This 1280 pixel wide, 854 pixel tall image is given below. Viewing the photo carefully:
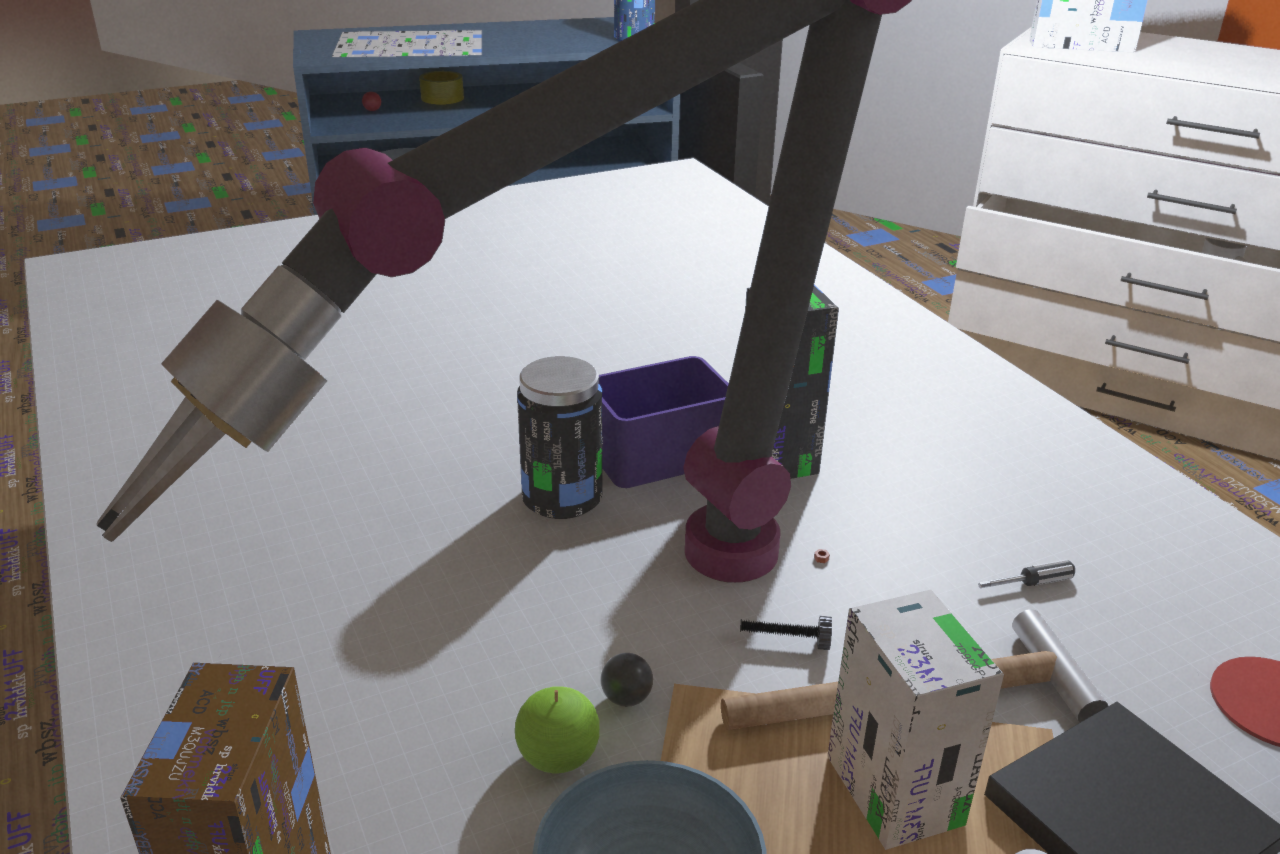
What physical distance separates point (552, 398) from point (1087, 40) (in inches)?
68.54

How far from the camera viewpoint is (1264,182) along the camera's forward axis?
2156mm

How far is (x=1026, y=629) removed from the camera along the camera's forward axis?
985 millimetres

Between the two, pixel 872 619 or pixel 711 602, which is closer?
pixel 872 619

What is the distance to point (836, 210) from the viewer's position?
3550 mm

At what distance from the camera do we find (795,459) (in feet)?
3.935

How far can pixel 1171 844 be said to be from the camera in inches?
31.40

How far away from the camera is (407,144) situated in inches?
104.61

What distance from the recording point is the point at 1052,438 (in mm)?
1288

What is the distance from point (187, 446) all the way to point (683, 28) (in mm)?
442

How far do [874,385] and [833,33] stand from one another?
597 mm

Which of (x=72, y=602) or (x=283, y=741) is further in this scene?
(x=72, y=602)

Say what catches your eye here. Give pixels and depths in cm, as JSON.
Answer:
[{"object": "jar", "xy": [560, 436], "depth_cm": 108.7}, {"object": "ball", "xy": [626, 679], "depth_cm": 90.7}]

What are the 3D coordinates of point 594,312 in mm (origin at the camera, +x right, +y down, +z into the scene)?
(-61, -154, 1539)

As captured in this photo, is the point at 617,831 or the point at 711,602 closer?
the point at 617,831

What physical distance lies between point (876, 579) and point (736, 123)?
5.054ft

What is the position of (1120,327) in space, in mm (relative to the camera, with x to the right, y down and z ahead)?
(986, -204, 2352)

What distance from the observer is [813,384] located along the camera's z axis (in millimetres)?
1155
